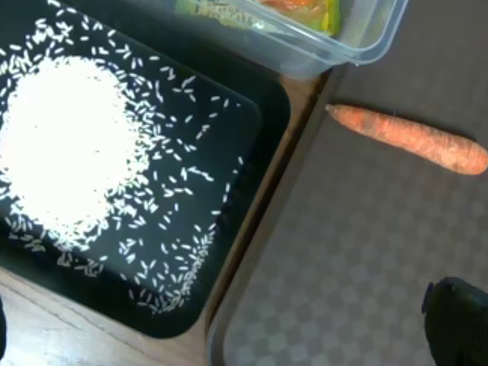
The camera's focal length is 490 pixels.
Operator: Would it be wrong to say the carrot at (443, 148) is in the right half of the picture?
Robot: no
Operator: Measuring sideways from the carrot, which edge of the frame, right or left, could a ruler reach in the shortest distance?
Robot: right
